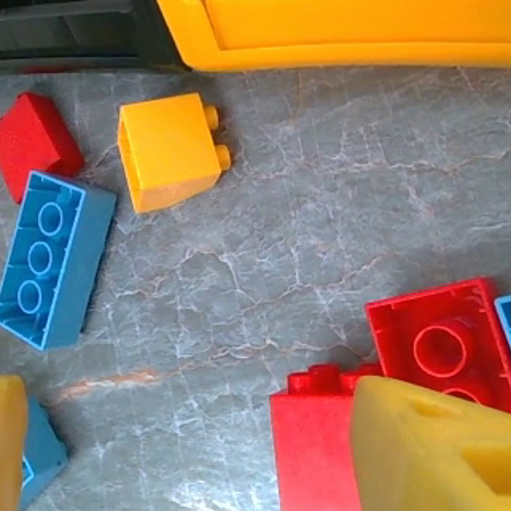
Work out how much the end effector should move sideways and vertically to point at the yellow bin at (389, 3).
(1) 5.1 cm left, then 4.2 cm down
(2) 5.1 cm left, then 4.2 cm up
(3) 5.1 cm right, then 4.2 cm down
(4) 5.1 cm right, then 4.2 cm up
4
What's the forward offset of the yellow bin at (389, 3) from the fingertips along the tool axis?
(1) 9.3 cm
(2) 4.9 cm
1
